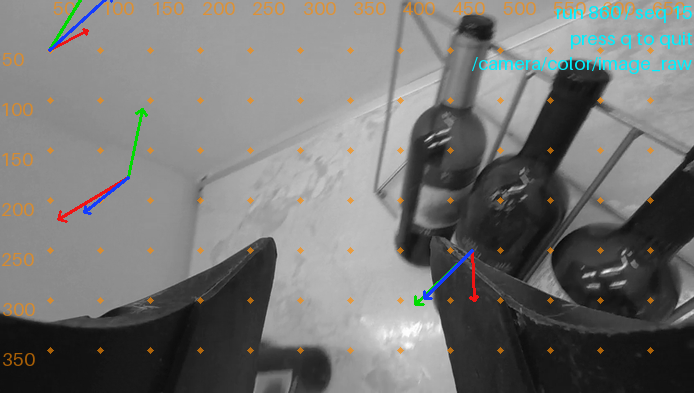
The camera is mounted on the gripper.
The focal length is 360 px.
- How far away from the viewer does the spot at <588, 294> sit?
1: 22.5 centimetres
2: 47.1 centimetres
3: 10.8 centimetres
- 1: 22.5 centimetres
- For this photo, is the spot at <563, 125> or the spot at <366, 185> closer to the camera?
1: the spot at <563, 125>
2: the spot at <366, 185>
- 1: the spot at <563, 125>
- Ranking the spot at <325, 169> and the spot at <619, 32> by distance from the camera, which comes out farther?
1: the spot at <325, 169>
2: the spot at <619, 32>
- 1: the spot at <325, 169>
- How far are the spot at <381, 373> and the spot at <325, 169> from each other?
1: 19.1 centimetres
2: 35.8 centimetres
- 2: 35.8 centimetres
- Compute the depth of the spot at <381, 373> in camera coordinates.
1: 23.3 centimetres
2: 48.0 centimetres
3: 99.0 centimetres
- 2: 48.0 centimetres
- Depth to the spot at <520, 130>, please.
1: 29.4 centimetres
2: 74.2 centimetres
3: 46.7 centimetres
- 3: 46.7 centimetres
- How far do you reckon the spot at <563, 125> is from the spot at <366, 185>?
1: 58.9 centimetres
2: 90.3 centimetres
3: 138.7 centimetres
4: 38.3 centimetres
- 4: 38.3 centimetres
